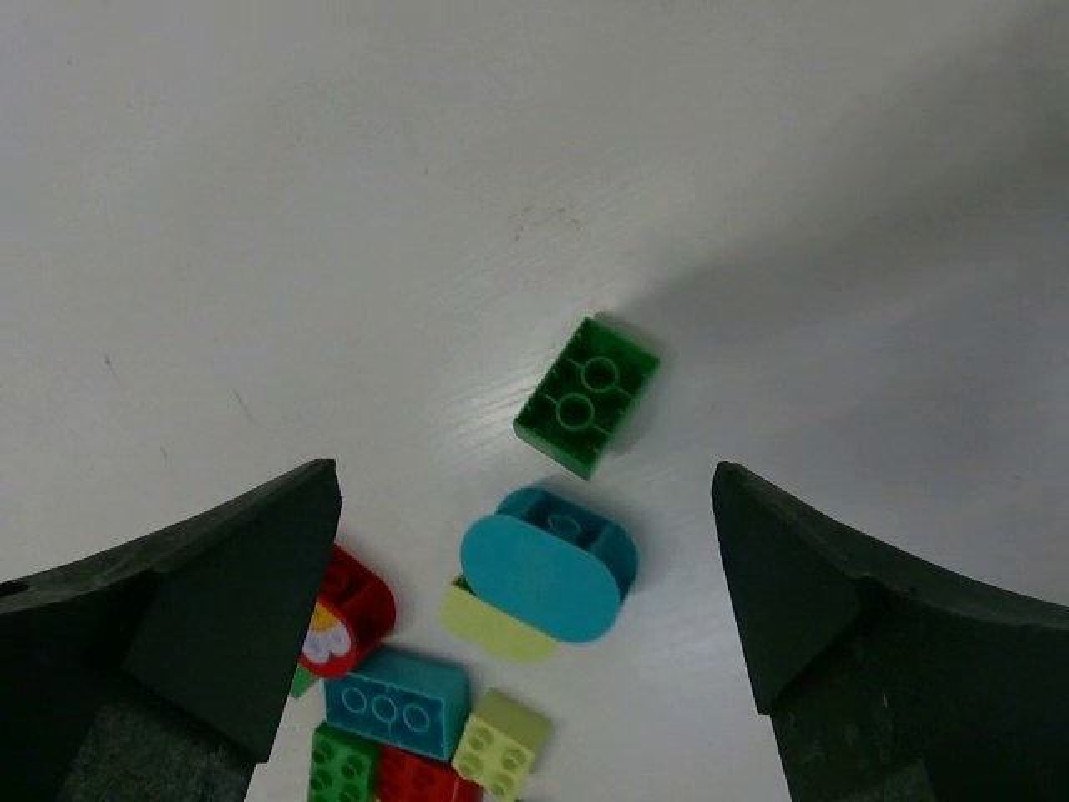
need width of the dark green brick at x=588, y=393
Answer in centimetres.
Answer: 3.2 cm
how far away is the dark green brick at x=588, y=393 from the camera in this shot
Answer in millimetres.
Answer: 232 mm
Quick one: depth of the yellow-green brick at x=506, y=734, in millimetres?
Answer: 273 mm
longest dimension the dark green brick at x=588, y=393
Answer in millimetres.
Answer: 50 mm
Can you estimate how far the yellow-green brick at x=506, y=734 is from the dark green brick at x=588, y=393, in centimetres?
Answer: 15.2 cm
